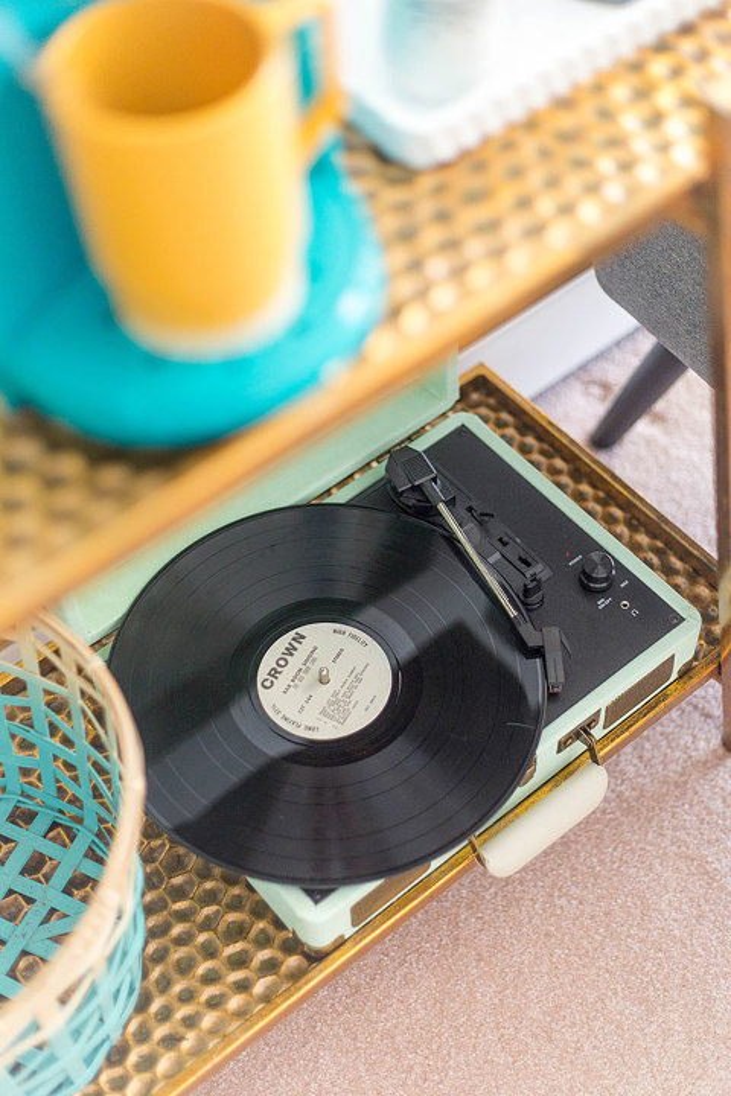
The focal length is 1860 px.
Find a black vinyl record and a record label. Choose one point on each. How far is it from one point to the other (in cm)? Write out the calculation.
Black vinyl record: at (325, 696), depth ~ 131.0 cm
Record label: at (325, 681), depth ~ 131.3 cm
Gap in the image plane ~ 1.1 cm
Depth gap = 131.3 - 131.0 = 0.3 cm
Straight-line distance = sqrt(gap in the image plane**2 + depth gap**2) = sqrt(1.1**2 + 0.3**2) = 1.1 cm
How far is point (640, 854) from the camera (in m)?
1.505
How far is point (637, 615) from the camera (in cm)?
135.7
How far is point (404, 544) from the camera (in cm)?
137.2
